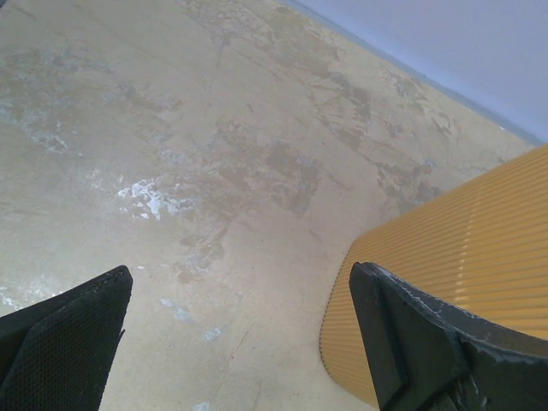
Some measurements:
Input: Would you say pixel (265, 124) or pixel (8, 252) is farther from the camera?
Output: pixel (265, 124)
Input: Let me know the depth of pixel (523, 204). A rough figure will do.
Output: 9 inches
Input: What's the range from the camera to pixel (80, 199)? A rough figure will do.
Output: 14 inches
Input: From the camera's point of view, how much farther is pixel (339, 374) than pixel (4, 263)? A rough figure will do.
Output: 2 inches
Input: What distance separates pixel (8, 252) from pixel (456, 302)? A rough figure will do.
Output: 14 inches
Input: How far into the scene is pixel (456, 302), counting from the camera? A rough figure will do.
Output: 9 inches
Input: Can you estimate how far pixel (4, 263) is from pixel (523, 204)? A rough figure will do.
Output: 16 inches
